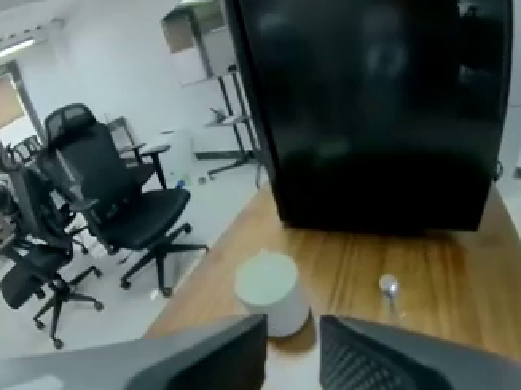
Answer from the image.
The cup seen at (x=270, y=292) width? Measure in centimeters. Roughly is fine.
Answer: 7 cm
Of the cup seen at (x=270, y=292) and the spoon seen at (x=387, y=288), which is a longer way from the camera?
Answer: the spoon
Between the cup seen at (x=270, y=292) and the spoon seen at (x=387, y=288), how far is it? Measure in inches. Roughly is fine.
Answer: 7 in
